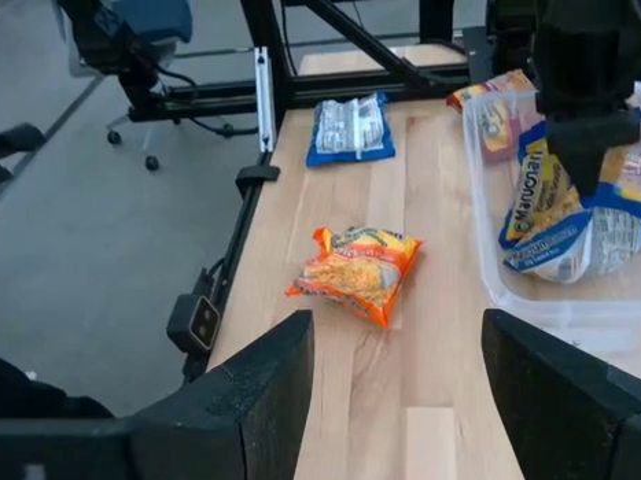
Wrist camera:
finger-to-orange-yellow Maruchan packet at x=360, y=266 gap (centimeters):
33.6
